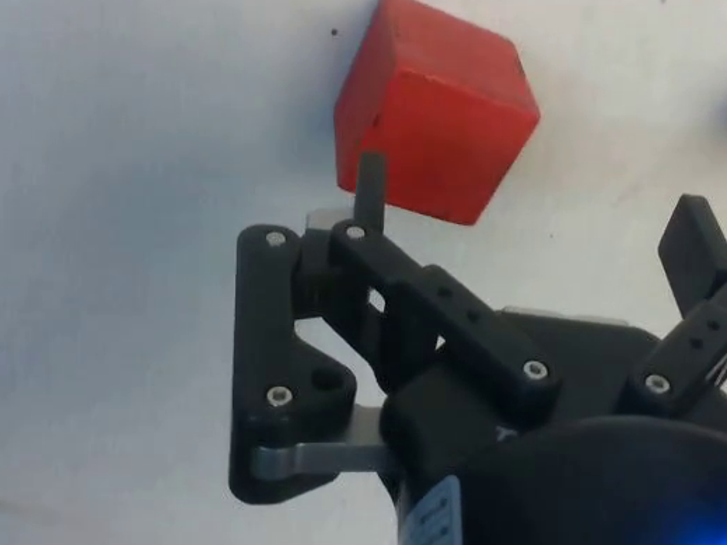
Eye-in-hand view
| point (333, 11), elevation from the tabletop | 0 mm |
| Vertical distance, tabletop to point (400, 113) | 52 mm |
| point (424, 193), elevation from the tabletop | 50 mm |
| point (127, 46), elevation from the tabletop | 0 mm |
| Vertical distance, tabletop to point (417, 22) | 18 mm |
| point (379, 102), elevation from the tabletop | 50 mm |
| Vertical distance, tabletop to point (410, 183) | 51 mm |
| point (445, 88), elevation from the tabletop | 52 mm |
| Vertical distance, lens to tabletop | 279 mm |
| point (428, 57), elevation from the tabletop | 40 mm |
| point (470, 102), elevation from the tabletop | 52 mm |
